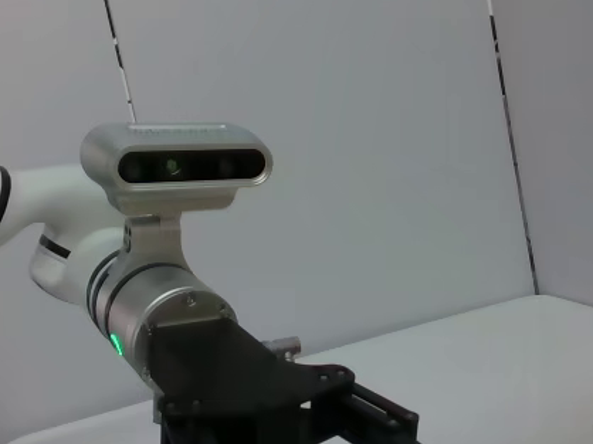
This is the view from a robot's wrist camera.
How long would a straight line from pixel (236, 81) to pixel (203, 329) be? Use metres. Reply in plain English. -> Around 0.491 m, point to point.
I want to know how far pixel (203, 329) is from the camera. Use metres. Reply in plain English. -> Roughly 0.427 m from the viewpoint.
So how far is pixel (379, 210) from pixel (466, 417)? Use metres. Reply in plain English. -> approx 0.312 m
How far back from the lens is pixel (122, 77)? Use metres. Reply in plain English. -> Looks like 0.848 m.
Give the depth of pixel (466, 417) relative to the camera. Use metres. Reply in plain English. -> Depth: 0.666 m.
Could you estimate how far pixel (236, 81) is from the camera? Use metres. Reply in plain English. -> That's 0.876 m.
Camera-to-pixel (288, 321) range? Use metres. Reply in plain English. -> Pixel (288, 321) sits about 0.916 m away.
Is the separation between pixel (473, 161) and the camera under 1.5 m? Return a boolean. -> true
